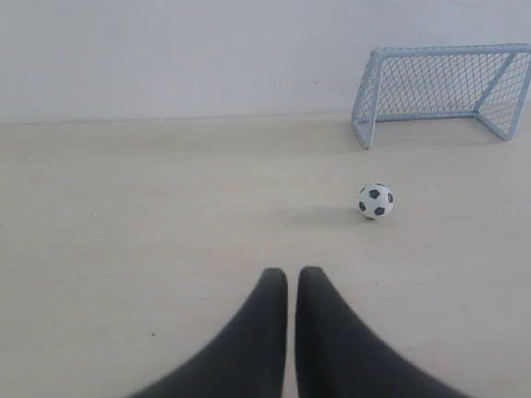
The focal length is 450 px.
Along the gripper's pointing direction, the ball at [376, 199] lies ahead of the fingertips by 311 mm.
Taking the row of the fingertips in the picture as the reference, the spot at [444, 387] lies below it.
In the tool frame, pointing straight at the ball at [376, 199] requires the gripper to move down.
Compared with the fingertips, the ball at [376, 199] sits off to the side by 78 mm to the right.
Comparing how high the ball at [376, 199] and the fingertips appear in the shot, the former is higher.
